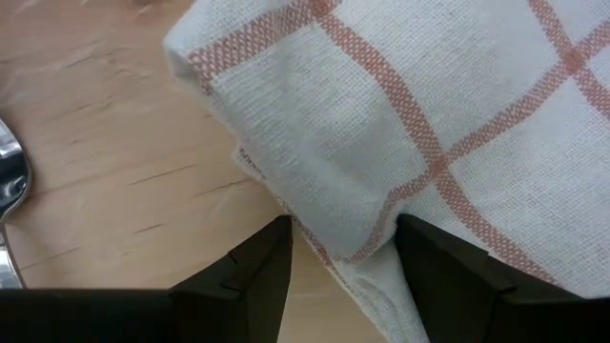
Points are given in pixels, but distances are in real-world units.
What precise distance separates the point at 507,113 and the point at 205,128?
0.350 feet

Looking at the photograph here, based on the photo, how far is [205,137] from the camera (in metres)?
0.111

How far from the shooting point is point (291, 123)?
8.7 cm

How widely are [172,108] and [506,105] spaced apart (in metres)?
0.118

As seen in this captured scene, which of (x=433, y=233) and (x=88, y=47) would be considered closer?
(x=433, y=233)

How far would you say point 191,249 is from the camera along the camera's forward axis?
0.361 feet

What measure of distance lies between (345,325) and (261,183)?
0.060 metres

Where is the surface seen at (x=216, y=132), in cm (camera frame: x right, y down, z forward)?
(-3.3, -1.5, 11.2)

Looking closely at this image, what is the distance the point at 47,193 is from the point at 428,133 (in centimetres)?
13.3

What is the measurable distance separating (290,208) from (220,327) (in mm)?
50

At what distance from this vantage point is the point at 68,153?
0.356ft

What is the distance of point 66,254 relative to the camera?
4.24 inches

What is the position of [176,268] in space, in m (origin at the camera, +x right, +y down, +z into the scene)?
(-0.047, 0.033, 0.110)

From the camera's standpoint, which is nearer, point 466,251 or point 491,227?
point 466,251

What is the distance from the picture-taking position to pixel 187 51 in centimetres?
7.7

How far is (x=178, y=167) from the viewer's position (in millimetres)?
110

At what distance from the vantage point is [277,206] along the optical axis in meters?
0.112

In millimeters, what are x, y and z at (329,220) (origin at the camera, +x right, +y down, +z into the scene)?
(7, 14, 94)

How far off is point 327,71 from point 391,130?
1.03 inches

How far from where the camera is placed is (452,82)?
0.098 meters
